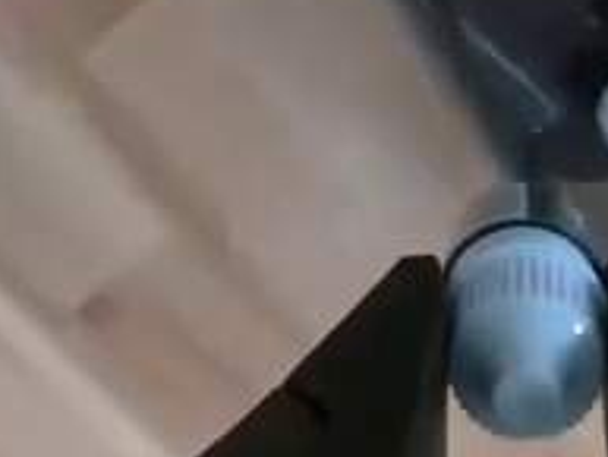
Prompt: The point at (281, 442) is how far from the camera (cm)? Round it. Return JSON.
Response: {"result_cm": 7}

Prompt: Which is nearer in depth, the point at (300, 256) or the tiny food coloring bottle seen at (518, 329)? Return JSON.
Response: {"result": "tiny food coloring bottle seen at (518, 329)"}

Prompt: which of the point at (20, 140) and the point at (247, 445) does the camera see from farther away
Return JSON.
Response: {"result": "point at (20, 140)"}

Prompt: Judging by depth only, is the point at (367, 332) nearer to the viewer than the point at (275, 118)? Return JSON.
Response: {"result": true}

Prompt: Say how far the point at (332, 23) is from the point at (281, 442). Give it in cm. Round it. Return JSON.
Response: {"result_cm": 20}

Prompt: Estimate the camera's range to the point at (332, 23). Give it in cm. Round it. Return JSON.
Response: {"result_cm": 26}

